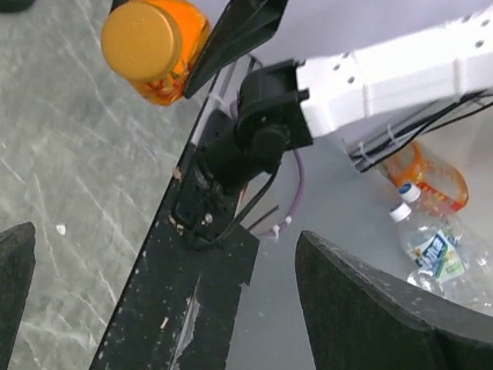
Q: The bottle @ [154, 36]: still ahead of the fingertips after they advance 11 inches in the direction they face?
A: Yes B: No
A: B: No
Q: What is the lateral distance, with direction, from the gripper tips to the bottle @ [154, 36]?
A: left 0.4 inches
